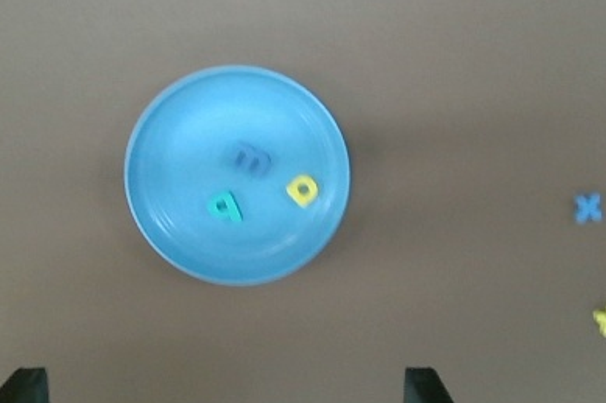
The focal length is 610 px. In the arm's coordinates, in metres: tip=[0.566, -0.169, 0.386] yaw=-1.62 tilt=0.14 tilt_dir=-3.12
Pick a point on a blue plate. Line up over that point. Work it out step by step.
Blue plate: pixel (192, 123)
Spot straight below the gripper: (250, 123)
Error right in the image ≈ -0.052 m
Error up in the image ≈ 0.001 m
Image right, in the arm's axes = (cos(yaw), sin(yaw)) = (cos(-1.62), sin(-1.62)) = (-0.049, -0.999)
Image up, in the arm's axes = (-sin(yaw), cos(yaw)) = (0.999, -0.049)
Move = error right × image right + error up × image up = -0.052 × (-0.049, -0.999) + 0.001 × (0.999, -0.049) = (0.004, 0.052) m
Target = tip + move = (0.566, -0.169) + (0.004, 0.052) = (0.570, -0.117) m
Length of the move = √(0.004² + 0.052²) = 0.052 m
Already lined up (within 0.02 m)? 0.052 ≥ 0.02, so no
